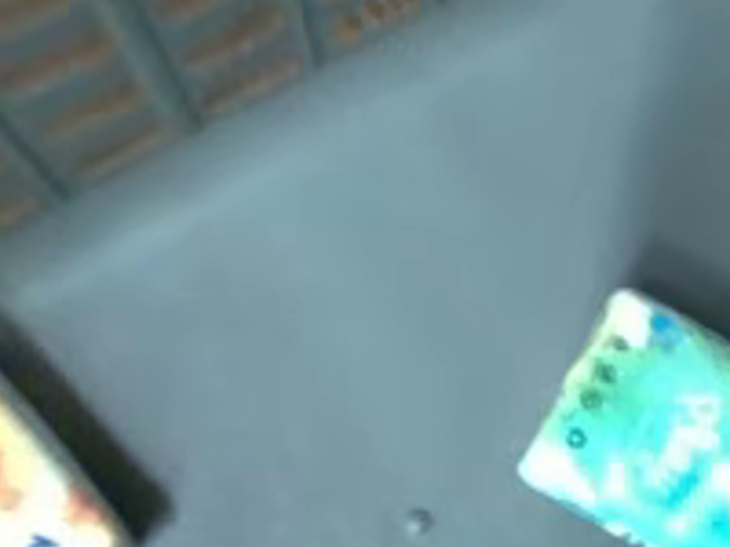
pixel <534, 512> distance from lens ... 29.9 cm
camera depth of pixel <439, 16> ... 31.5 cm
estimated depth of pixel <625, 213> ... 31.5 cm
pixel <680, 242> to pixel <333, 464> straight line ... 10.9 cm
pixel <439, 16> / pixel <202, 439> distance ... 12.5 cm
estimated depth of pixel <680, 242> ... 31.2 cm
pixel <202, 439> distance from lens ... 30.6 cm
